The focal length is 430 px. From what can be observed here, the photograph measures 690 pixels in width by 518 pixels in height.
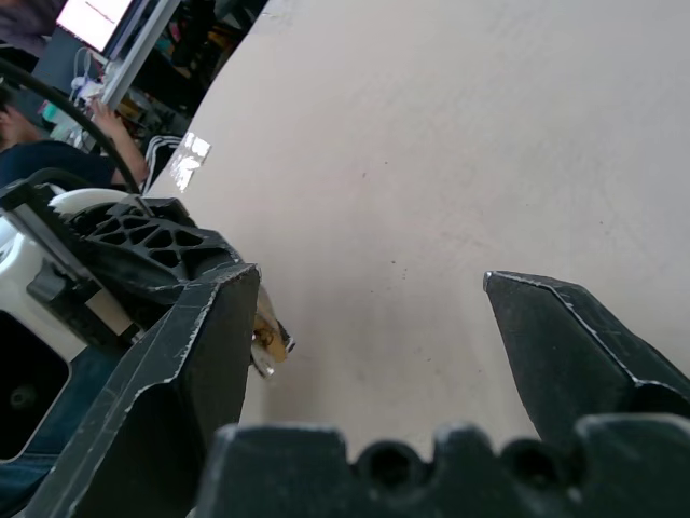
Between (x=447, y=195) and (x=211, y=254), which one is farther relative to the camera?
(x=447, y=195)

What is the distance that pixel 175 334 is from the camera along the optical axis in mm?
66

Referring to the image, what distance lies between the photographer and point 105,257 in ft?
0.450

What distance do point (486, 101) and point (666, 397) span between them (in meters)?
0.183

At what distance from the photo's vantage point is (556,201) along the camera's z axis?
0.161m

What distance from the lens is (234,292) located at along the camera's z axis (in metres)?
0.084

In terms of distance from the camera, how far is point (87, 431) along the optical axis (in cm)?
5.6

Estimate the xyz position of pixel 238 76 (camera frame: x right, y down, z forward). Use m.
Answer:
(-0.129, -0.231, 0.540)

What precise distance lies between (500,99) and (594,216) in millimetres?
84

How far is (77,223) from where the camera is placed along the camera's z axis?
0.517 ft

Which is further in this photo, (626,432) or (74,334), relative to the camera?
(74,334)

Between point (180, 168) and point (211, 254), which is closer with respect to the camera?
point (211, 254)

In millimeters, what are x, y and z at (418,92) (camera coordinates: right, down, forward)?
(47, -98, 254)

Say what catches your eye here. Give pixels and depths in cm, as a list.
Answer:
- padlock (271,343): 13.3 cm

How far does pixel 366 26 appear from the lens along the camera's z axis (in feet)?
1.134

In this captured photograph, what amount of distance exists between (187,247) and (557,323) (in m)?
0.103

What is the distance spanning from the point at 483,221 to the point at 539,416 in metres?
0.113

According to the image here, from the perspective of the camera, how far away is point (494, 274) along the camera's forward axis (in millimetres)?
103
